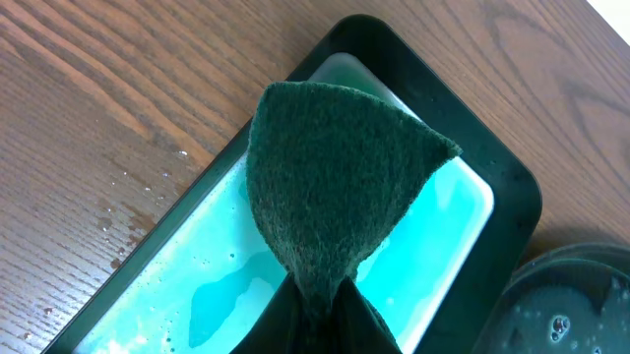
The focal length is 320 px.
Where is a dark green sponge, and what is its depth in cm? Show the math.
Location: (345, 157)
Edges: (266, 239), (380, 100)
Span in the image = sqrt((380 - 266)^2 + (239 - 100)^2) = 180 px
True span ≈ 5.2 cm
Depth = focal length * true span / span in the image = 320 * 5.2 / 180 = 9.2 cm
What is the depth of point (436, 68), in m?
0.252
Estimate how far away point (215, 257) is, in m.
0.186
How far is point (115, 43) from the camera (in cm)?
18.3
